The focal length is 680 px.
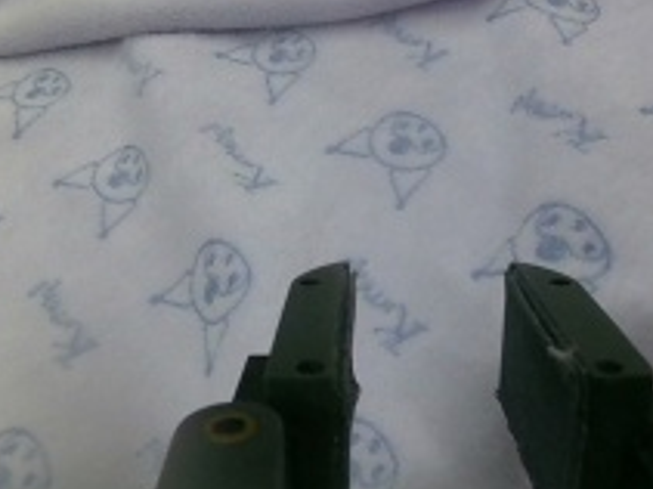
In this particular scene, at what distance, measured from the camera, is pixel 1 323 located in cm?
17.5

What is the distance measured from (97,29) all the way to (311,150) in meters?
0.098

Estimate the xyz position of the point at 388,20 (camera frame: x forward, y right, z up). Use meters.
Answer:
(0.202, 0.019, 0.066)

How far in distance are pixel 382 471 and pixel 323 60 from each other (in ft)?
0.402

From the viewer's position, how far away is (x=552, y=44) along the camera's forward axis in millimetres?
176

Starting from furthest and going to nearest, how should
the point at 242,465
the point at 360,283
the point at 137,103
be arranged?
the point at 137,103
the point at 360,283
the point at 242,465

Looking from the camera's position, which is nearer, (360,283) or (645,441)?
(645,441)

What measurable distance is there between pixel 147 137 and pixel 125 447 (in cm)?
9.3

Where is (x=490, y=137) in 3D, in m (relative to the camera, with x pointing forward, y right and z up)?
(0.167, 0.041, 0.026)

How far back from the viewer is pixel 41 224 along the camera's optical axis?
0.622 feet

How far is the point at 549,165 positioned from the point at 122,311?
10.8 centimetres

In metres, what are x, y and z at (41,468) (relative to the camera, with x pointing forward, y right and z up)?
(0.142, -0.059, -0.047)

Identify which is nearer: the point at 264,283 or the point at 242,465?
the point at 242,465

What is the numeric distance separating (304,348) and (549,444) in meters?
0.031

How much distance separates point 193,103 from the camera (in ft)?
0.652

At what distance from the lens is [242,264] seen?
0.163m

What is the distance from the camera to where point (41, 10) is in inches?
9.37

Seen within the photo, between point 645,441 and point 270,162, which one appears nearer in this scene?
point 645,441

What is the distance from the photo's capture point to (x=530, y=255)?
0.465 ft

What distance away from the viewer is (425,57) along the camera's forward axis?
0.618ft

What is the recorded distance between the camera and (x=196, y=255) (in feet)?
0.553

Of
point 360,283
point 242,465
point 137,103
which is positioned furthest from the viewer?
point 137,103

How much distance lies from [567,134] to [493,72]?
0.098 ft
